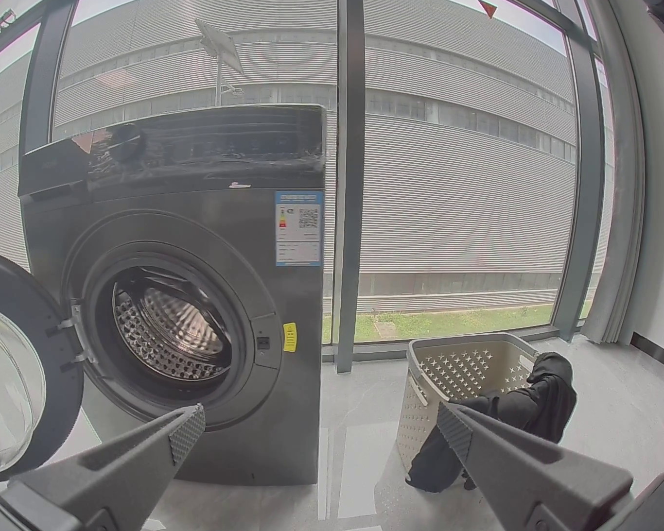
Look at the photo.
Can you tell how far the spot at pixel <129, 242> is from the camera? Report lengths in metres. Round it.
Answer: About 0.34 m from the camera.
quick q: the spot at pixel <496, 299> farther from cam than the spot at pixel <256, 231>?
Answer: yes
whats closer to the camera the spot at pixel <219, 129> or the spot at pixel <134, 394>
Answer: The spot at pixel <219, 129> is the nearer one.
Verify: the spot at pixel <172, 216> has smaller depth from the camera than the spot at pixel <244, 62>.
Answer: yes
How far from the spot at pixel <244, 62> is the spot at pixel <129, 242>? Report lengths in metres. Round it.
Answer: ~0.92 m
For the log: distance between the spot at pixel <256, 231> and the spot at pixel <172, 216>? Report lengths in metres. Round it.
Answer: Approximately 0.13 m.
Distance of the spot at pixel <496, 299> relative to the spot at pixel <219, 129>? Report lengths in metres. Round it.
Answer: Looks like 1.46 m.
